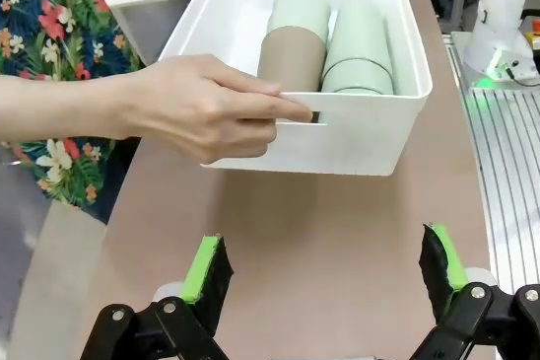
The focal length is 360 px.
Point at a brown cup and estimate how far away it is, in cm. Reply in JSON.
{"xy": [292, 51], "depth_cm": 41.5}
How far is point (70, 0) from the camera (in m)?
0.542
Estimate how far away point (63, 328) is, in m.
1.234
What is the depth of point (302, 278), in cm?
46.0
